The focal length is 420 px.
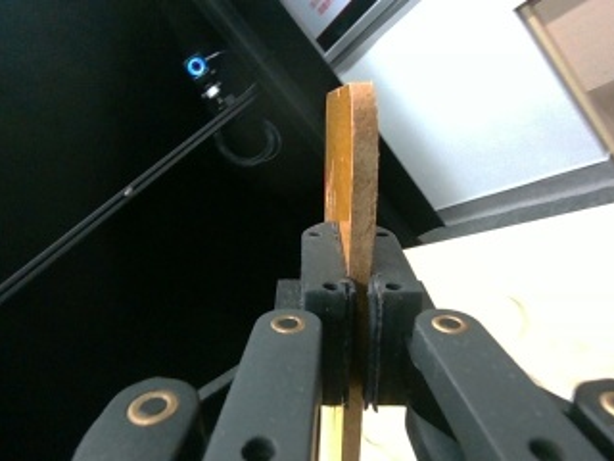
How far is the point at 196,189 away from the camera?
1468 mm

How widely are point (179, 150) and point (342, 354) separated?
146.0 cm

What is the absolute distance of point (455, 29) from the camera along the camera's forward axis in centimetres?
140.4

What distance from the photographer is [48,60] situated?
1262 mm

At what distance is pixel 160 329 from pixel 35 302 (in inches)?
13.70

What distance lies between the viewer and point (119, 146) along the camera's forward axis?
1.34 m

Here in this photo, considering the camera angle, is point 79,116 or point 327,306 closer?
point 327,306

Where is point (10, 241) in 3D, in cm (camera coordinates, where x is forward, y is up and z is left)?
(112.5, -2.9, 80.2)

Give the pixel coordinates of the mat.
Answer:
(352, 154)

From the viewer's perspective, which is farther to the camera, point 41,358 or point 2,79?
point 2,79

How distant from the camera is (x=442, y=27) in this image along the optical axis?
1.42 meters

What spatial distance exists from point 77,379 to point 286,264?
77.3 centimetres

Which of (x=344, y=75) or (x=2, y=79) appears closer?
(x=2, y=79)

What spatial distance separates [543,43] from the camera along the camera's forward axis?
127.2 centimetres

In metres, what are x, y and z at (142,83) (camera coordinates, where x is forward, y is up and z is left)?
(1.420, 0.501, 0.559)

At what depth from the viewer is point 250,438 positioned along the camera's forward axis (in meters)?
0.05

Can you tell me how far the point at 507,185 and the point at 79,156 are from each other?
1552 millimetres

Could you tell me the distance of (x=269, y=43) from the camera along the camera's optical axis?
1549 millimetres
